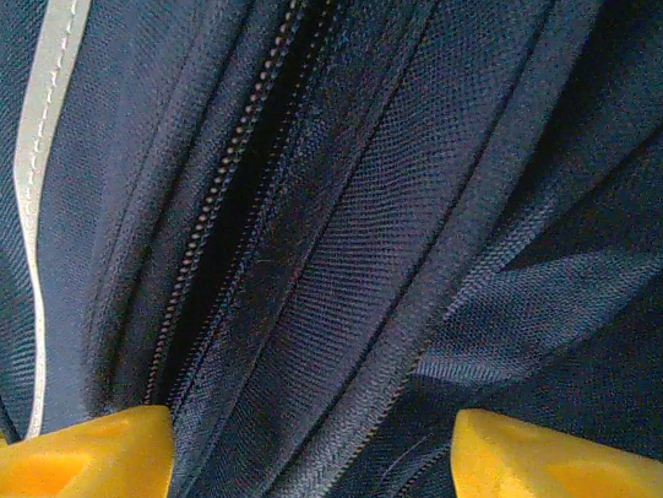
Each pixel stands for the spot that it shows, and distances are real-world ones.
need distance point (170, 353) to point (166, 470)
2.2 centimeters
What is the true 3D distance from point (514, 312) to point (256, 206)?
5.2 centimeters
Where along the depth axis is point (166, 470), counting from the camera?
8.9 centimeters
Tell me the distance from the viewpoint to point (106, 436).
7.5 centimeters
Based on this photo, what's the distance between point (194, 444) and point (106, 436)?
2.7 centimeters
i need the depth for point (194, 444)
9.9 centimeters
If I'm looking through this camera, how far away is point (270, 417)?
9.0 centimeters
